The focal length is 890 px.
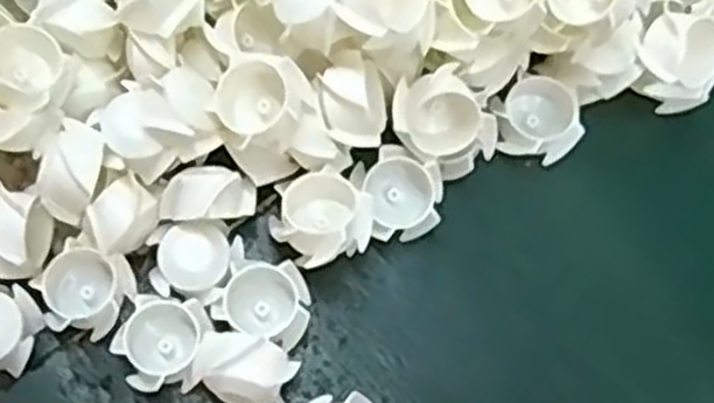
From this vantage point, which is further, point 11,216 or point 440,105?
point 440,105

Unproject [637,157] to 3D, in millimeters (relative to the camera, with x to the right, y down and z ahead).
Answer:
(103, -16, 339)

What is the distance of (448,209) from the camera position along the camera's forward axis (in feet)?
1.06

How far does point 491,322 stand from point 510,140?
0.07 meters

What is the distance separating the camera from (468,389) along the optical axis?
1.004 feet

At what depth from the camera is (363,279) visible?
31.8cm

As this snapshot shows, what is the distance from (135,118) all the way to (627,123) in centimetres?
17.9

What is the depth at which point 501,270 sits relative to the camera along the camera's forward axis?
0.32m

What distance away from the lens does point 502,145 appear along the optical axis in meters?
0.33

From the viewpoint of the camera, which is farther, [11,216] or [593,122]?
[593,122]

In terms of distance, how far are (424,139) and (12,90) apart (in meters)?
0.14

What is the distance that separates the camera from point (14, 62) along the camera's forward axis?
0.29 metres

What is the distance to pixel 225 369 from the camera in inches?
10.84

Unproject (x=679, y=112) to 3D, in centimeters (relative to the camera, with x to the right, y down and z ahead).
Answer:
(11.9, -3.3, 34.2)

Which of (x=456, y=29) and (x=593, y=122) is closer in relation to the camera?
(x=456, y=29)

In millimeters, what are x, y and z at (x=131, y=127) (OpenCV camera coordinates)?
(-75, -25, 293)

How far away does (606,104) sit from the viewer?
1.111 ft

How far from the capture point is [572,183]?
0.33 meters

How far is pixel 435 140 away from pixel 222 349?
0.336 feet

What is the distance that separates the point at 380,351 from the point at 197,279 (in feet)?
0.22

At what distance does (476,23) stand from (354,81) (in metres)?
0.04
